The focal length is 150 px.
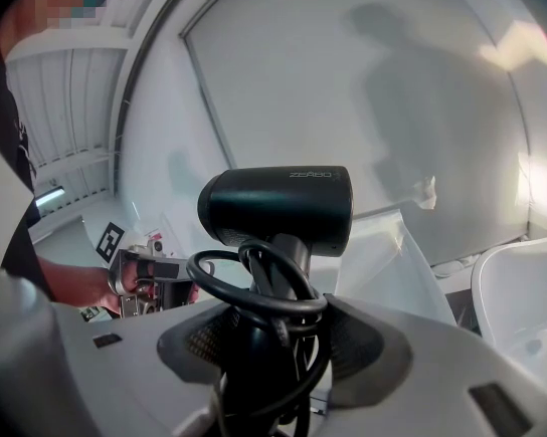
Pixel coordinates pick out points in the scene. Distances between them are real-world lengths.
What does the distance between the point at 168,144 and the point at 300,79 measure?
2.997ft

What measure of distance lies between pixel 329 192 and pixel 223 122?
911mm

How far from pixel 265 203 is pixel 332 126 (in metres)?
0.599

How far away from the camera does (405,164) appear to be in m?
0.433

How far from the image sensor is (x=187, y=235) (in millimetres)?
1202

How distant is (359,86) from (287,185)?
644 millimetres

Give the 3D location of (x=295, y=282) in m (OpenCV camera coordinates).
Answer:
(0.013, 0.041, 0.092)

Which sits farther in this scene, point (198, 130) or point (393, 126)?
point (198, 130)

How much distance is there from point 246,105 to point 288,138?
0.294 meters

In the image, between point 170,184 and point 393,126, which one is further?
point 170,184

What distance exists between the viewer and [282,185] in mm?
108

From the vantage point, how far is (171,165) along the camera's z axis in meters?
0.941

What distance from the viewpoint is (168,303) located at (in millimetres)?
210

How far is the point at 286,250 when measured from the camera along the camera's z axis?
0.102 m

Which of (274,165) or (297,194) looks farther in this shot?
(274,165)

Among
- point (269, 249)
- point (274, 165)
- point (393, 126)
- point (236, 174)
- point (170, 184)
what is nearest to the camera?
point (269, 249)

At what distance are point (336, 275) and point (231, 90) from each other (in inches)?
39.48

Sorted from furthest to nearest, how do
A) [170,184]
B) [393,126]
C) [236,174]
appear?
[170,184], [393,126], [236,174]

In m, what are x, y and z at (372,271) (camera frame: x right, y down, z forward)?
(0.239, 0.131, 0.313)

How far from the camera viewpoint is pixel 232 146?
0.795 m

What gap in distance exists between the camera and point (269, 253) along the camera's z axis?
0.097m

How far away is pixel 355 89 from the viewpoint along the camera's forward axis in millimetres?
424

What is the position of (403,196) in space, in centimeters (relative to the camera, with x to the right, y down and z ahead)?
(51.1, -8.9, 47.5)
